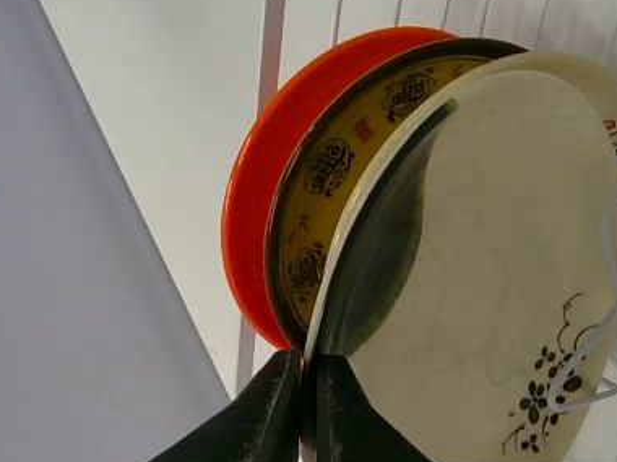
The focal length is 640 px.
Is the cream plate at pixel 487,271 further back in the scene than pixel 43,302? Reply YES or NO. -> NO.
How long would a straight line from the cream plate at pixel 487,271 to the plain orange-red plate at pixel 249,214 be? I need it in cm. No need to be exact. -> Somewhere around 9 centimeters.
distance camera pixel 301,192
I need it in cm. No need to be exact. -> Looks like 23 centimeters.
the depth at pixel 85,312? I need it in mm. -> I'd estimate 567 millimeters.
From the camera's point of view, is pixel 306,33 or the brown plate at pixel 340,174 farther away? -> Pixel 306,33, I'd say.
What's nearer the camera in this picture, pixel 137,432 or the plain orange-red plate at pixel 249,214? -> The plain orange-red plate at pixel 249,214 is closer to the camera.
